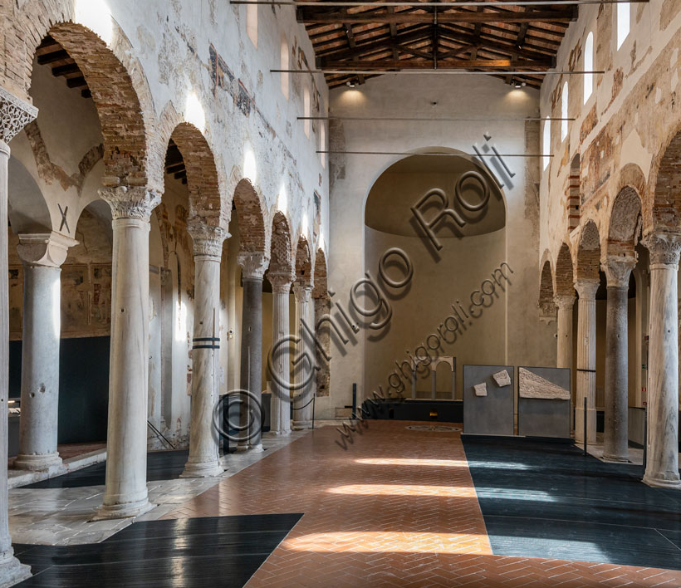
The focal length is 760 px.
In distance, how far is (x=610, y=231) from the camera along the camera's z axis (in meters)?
13.3

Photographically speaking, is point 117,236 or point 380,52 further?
point 380,52

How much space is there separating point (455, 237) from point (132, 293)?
21.4 metres

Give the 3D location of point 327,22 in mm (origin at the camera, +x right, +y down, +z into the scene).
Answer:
(-288, -6132, 17098)

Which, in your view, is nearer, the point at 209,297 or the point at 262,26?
the point at 209,297

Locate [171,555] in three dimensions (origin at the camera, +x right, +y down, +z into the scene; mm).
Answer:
(-1466, 2268, 6676)

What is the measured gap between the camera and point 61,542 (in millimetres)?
7097

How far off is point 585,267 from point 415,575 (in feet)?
38.7

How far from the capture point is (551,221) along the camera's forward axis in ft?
66.1

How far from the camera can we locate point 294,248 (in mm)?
16983

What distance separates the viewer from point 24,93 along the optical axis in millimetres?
5792

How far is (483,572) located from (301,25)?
15097mm

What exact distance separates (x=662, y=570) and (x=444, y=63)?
60.2 feet

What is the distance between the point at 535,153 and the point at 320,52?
721 centimetres

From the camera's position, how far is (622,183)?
12.2 meters

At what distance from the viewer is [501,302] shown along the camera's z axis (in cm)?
2513

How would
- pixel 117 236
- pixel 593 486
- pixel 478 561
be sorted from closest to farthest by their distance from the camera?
pixel 478 561
pixel 117 236
pixel 593 486

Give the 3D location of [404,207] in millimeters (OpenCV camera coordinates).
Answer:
(2434, -3279, 28626)

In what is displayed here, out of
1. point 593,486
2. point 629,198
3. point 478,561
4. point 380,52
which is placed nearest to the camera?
point 478,561

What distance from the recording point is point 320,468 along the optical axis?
1212 cm

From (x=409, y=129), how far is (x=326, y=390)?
826cm

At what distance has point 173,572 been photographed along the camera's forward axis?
6.16 m
